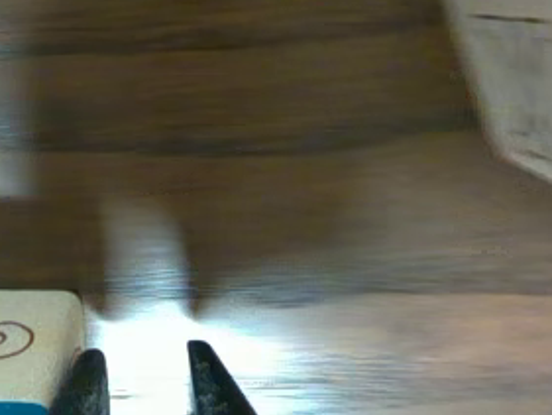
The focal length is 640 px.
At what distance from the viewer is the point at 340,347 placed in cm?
11.5

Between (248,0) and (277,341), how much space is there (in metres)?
0.06

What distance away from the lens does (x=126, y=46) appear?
93 millimetres

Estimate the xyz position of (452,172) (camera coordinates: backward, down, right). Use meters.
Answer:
(-0.108, -0.006, 0.027)

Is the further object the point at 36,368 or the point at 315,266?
the point at 315,266

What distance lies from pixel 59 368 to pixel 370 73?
0.06 meters

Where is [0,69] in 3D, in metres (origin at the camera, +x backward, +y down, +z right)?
(-0.090, -0.021, -0.042)

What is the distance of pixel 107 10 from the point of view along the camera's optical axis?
0.297 feet

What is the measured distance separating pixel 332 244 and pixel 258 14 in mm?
39

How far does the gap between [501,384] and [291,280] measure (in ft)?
0.14

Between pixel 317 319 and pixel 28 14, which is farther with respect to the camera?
pixel 317 319

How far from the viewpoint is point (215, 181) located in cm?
10.2

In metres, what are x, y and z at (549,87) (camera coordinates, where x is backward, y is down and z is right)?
(-0.083, -0.014, 0.031)

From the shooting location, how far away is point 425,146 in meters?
0.11

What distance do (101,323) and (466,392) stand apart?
0.210ft

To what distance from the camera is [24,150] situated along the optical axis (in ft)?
0.31

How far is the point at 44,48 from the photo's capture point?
9.1 cm

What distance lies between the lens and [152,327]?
0.11 metres

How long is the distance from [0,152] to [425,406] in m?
0.08

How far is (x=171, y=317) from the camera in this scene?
0.11m
